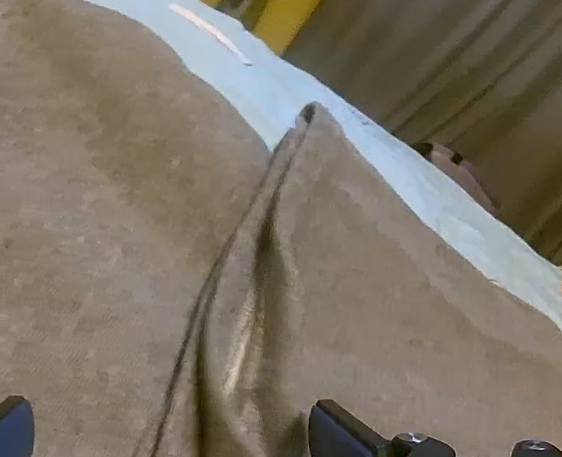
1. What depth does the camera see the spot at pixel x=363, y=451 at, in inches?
4.5
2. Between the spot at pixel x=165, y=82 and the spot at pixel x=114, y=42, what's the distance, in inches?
1.4
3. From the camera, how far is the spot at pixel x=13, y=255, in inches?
6.7
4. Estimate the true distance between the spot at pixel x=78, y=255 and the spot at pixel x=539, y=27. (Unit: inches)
51.7
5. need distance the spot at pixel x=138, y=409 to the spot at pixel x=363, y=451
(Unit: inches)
3.2
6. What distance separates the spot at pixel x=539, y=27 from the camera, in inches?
46.4
